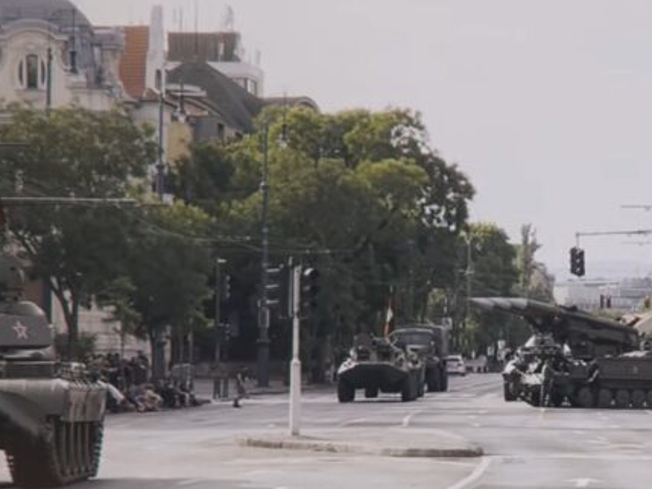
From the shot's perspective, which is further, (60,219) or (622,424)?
(60,219)

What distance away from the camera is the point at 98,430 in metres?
30.1

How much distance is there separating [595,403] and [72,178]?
52.9 feet

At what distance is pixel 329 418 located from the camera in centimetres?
5406

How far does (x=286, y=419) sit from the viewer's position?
174ft

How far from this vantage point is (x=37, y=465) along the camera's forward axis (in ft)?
89.1

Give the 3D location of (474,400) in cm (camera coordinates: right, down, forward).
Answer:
(465, 487, 7469)

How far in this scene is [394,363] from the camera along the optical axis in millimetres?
70783

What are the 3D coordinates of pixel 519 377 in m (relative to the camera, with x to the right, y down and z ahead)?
(5.80, 4.00, 71.83)

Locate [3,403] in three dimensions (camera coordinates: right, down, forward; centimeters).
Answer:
(-354, 175, 2651)

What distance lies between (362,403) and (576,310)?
24.1 ft

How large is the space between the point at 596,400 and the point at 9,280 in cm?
4021

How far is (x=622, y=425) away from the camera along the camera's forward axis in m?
51.0

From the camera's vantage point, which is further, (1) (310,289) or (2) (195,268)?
(2) (195,268)

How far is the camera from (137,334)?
252ft

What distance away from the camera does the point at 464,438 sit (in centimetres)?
4125

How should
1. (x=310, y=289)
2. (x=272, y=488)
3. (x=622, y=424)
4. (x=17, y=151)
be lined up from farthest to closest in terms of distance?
1. (x=17, y=151)
2. (x=622, y=424)
3. (x=310, y=289)
4. (x=272, y=488)

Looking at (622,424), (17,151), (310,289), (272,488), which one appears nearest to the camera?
(272,488)

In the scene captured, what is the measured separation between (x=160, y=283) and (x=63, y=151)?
27.0ft

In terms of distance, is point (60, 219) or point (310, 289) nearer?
point (310, 289)

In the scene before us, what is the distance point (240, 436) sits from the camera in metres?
41.1

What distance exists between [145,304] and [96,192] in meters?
9.23

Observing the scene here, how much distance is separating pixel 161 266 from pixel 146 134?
522 cm
